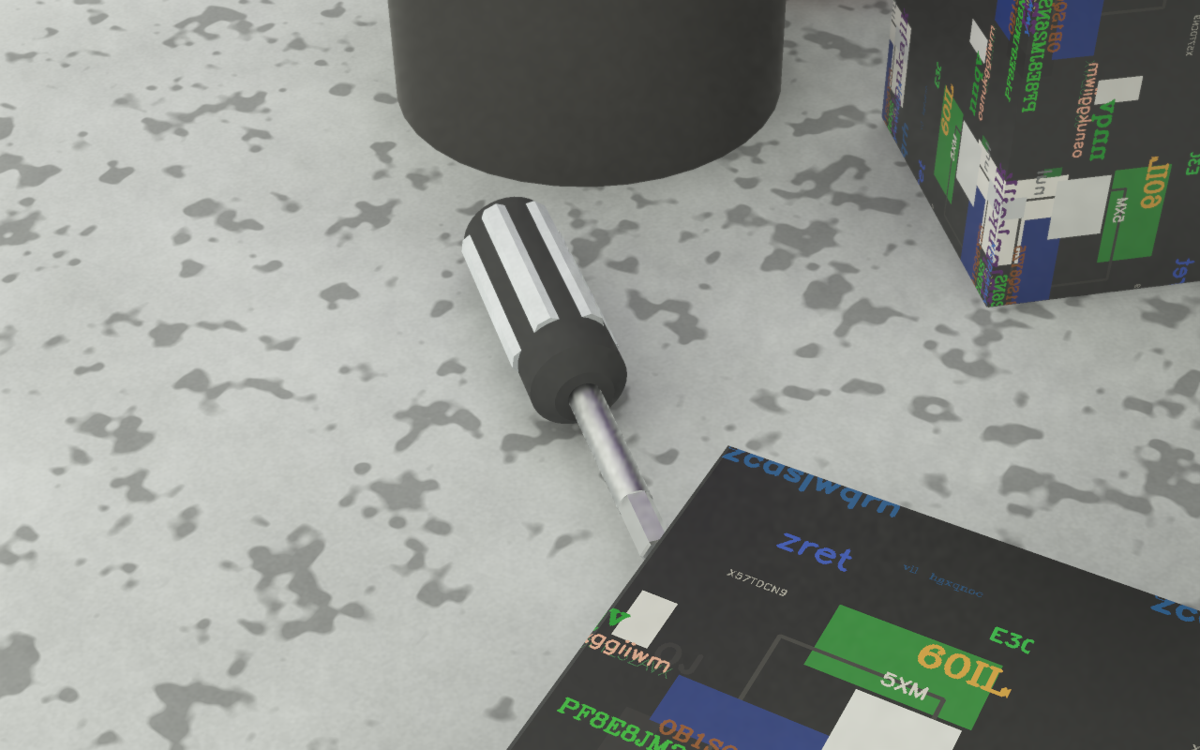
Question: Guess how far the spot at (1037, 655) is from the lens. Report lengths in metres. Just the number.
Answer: 0.208

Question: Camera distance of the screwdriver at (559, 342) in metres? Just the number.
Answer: 0.273

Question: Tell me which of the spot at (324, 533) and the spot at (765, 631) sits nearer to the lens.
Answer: spot at (765, 631)

